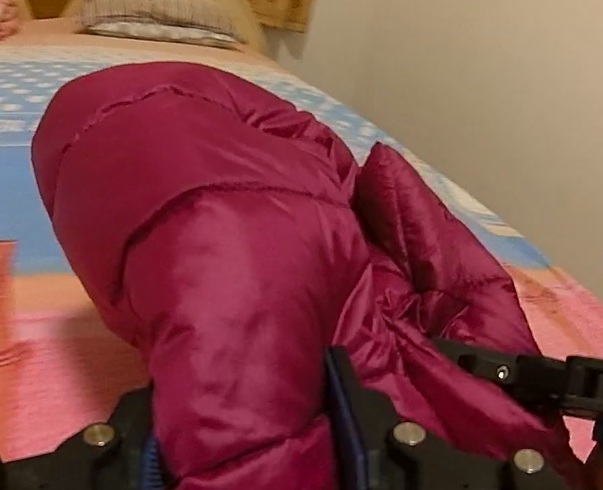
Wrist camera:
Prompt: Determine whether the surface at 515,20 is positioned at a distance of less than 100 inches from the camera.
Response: Yes

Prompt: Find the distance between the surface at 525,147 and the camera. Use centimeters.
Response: Roughly 128.0 centimeters

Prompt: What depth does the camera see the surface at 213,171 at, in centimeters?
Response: Roughly 12.2 centimeters

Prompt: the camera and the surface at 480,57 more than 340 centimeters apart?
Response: No

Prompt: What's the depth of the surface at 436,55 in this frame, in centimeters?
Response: Roughly 154.4 centimeters

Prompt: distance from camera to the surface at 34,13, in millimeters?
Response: Roughly 1200 millimeters

